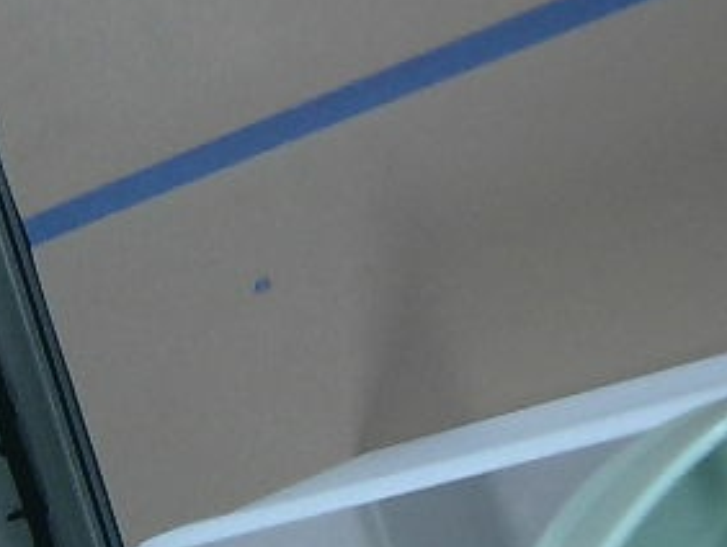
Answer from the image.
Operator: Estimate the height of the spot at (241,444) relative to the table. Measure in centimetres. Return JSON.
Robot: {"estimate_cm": 0.0}
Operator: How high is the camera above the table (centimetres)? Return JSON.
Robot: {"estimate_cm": 33.4}
